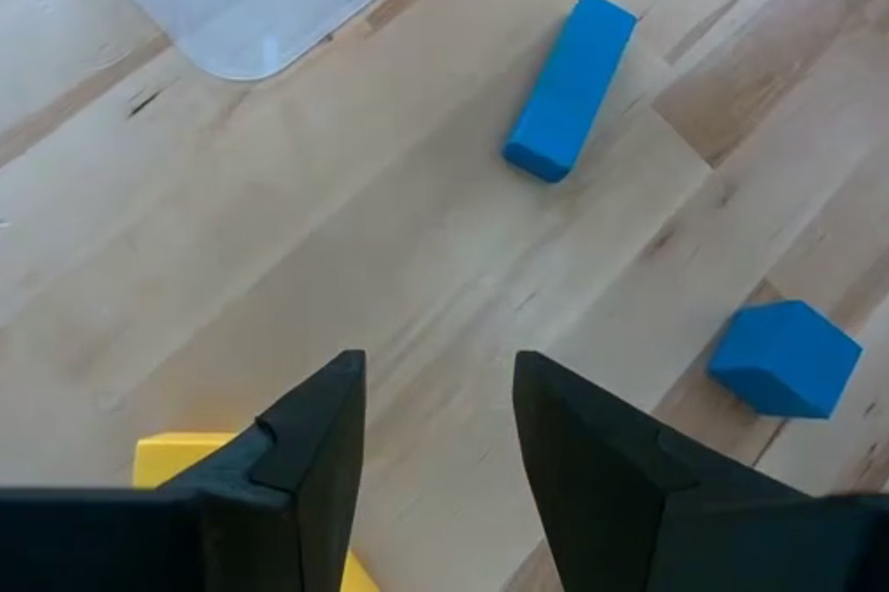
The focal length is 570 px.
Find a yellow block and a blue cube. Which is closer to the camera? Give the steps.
Yellow block: at (169, 452), depth ≈ 15.9 cm
Blue cube: at (786, 355), depth ≈ 19.4 cm
Comparison: 15.9 < 19.4
Answer: yellow block
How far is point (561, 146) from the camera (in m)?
0.211
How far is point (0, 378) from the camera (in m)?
0.182
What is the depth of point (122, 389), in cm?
18.7
